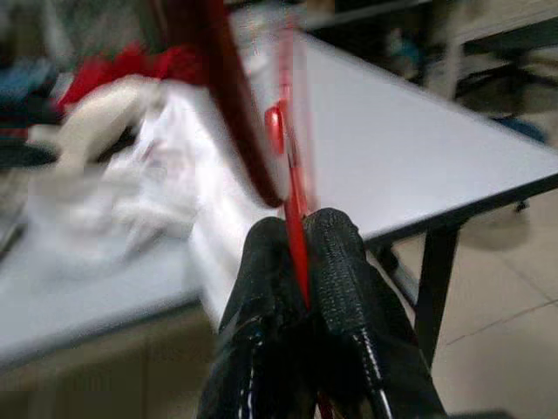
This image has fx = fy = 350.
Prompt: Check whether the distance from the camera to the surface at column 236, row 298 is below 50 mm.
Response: Nope.

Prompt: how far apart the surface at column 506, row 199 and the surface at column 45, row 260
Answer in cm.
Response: About 36.8 cm.

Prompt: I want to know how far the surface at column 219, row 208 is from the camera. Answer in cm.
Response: About 28.0 cm.

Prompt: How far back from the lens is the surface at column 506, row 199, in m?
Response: About 0.301 m.

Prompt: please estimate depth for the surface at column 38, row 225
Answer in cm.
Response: About 27.6 cm.

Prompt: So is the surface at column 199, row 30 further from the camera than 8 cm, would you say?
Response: Nope.

